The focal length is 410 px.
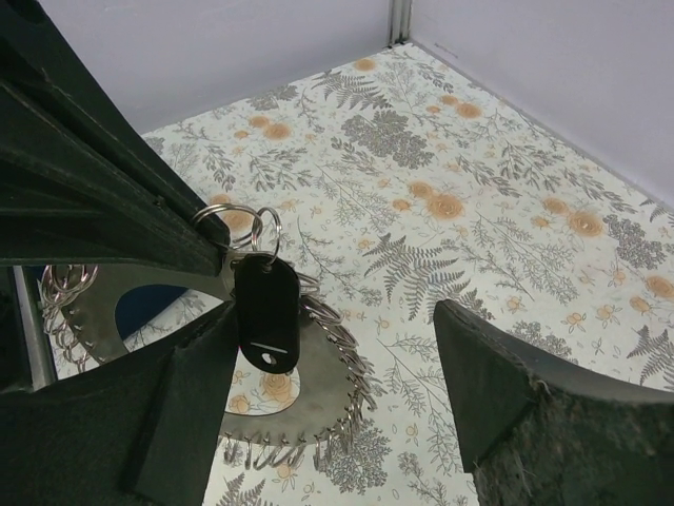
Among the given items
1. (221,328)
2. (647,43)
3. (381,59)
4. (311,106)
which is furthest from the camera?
(381,59)

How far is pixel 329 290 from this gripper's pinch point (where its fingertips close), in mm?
305

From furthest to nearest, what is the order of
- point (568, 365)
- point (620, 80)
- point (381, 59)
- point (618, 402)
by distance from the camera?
point (381, 59) > point (620, 80) > point (568, 365) > point (618, 402)

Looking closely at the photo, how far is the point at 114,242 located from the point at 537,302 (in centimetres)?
42.6

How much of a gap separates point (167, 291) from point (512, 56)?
2.010 feet

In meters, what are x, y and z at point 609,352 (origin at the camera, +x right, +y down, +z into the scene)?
(0.266, 0.094, 0.405)

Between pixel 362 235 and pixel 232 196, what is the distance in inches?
7.22

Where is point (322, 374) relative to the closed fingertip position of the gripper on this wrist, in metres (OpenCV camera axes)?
(-0.006, 0.025, 0.005)

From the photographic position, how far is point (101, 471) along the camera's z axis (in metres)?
0.07

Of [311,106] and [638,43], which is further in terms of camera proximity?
[311,106]

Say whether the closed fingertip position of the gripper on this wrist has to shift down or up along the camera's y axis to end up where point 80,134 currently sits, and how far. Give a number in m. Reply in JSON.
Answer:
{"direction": "up", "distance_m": 0.050}

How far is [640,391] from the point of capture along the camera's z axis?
0.07 meters

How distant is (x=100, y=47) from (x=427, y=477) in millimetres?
684

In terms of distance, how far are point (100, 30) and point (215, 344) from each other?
0.64 meters

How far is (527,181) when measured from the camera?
55.3cm

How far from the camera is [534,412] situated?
0.08 metres

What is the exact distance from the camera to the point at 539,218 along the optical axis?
0.51 m

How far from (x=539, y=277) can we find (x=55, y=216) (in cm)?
45.9

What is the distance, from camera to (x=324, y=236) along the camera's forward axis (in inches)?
19.70

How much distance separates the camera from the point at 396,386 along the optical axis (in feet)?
1.27

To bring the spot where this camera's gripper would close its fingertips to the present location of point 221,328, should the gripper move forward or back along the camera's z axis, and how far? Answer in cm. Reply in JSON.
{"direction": "back", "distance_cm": 2.4}

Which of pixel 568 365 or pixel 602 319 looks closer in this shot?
pixel 568 365

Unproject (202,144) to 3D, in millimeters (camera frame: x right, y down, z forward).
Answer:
(-205, -167, 609)

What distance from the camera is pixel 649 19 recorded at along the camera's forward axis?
1.547 feet

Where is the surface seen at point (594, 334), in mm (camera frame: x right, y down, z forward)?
(259, 78, 416)

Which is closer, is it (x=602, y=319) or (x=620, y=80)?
(x=602, y=319)

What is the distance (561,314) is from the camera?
16.96 inches
